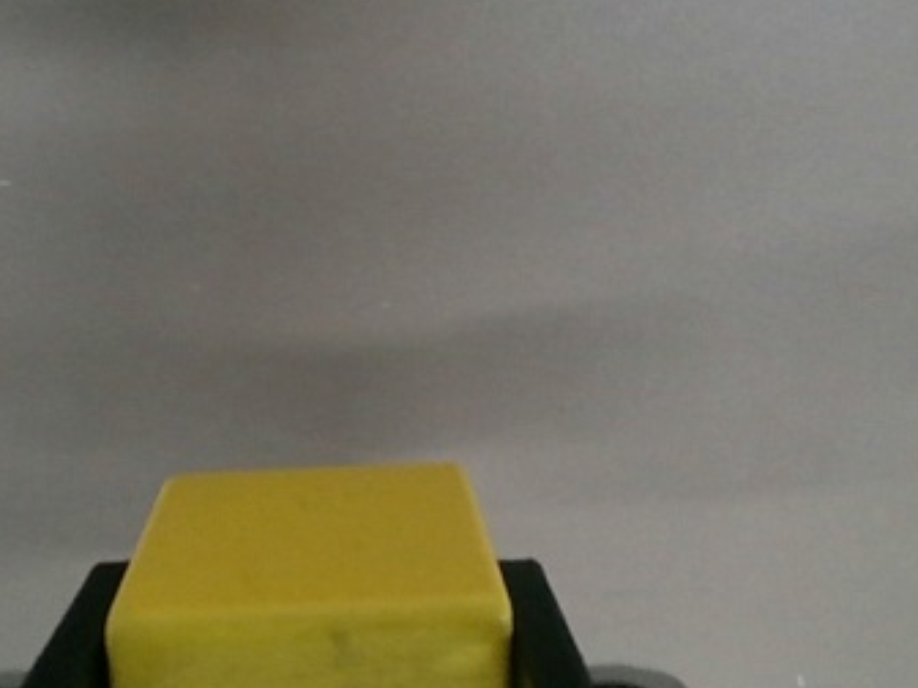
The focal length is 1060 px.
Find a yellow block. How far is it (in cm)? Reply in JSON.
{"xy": [304, 662], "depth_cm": 12.5}
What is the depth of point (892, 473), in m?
0.247
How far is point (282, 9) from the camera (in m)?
0.214
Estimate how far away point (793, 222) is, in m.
0.228
